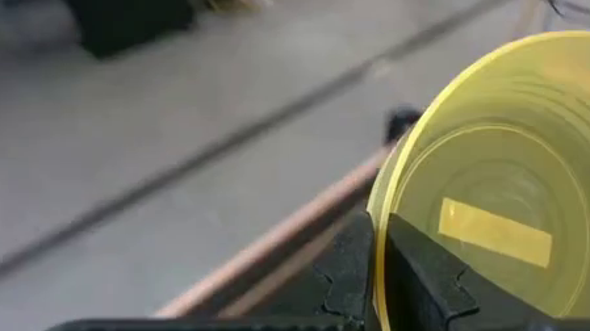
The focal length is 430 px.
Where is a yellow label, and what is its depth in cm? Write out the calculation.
Position in the image: (493, 233)
Edge pixels: (489, 250), (501, 215)
Size in pixels = sqrt((501 - 489)^2 + (250 - 215)^2) = 37 px
Physical size: about 1.4 cm
Depth = focal length * physical size / size in pixels = 430 * 1.4 / 37 = 16.3 cm
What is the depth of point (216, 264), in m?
1.435
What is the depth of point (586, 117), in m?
0.148
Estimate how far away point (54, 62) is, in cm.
241.7
